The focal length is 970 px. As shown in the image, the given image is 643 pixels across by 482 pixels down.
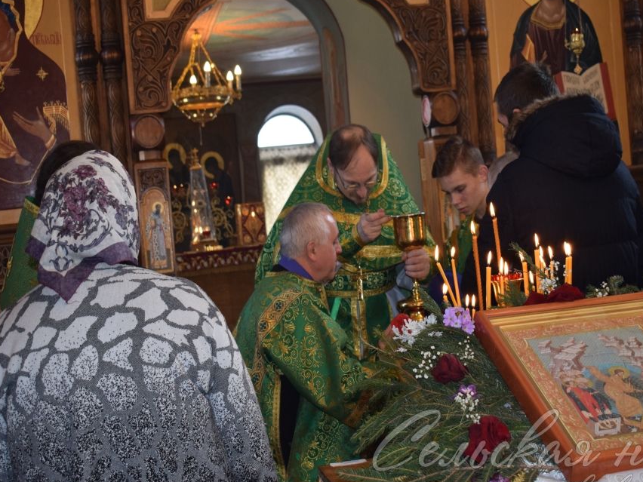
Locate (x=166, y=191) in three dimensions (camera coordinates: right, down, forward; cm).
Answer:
(-98, -31, 619)

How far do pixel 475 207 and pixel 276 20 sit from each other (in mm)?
10063

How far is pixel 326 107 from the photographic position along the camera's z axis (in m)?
9.30

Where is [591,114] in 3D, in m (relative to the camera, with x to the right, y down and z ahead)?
(0.78, -0.37, 2.81)

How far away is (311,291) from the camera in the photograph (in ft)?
10.2

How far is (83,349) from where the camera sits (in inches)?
77.0

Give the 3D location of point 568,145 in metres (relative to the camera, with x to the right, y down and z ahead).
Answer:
(0.70, -0.27, 2.76)

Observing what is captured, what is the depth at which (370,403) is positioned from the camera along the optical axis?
2.95 metres

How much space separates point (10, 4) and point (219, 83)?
5348 mm

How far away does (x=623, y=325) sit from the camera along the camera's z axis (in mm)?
2076

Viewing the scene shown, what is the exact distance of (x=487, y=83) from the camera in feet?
22.7

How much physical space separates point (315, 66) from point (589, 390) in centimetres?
1633

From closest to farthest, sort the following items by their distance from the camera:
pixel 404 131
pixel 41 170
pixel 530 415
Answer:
pixel 530 415, pixel 41 170, pixel 404 131

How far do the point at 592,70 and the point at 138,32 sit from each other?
334 cm

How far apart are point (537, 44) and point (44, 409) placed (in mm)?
5856

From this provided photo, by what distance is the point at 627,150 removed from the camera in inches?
287

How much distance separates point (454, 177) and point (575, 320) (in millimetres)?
1751

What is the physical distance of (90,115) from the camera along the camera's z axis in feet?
20.6

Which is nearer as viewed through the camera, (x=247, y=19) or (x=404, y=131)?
(x=404, y=131)

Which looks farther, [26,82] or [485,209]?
[26,82]

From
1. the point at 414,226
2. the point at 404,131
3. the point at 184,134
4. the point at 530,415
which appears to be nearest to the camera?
the point at 530,415

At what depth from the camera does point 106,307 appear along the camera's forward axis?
1.99 m
